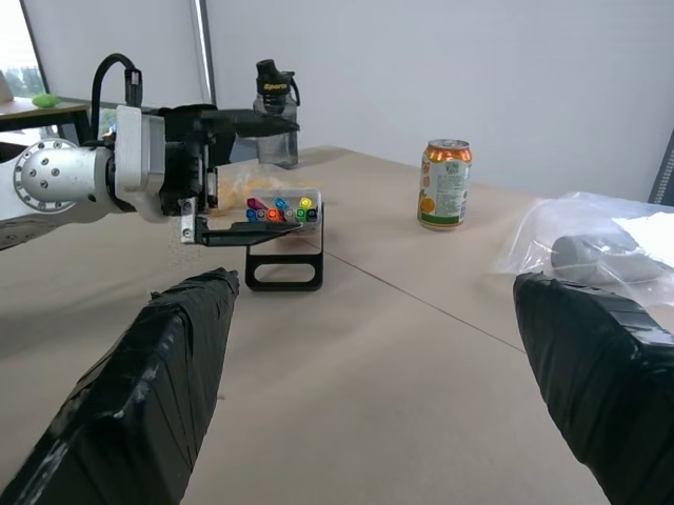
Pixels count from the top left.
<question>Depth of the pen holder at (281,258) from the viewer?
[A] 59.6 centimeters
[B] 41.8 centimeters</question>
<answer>B</answer>
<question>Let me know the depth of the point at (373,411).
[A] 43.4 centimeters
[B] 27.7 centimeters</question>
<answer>B</answer>
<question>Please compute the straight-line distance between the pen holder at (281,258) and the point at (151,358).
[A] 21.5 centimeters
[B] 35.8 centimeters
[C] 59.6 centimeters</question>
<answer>B</answer>
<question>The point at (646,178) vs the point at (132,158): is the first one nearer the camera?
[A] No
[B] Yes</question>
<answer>A</answer>
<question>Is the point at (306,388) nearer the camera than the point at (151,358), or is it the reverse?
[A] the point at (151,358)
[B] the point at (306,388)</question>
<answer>A</answer>
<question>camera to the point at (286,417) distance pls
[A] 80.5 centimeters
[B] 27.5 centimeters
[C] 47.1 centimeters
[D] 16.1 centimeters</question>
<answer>B</answer>
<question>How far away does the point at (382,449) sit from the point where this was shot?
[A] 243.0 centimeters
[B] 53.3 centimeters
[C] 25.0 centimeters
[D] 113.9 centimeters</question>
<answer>C</answer>
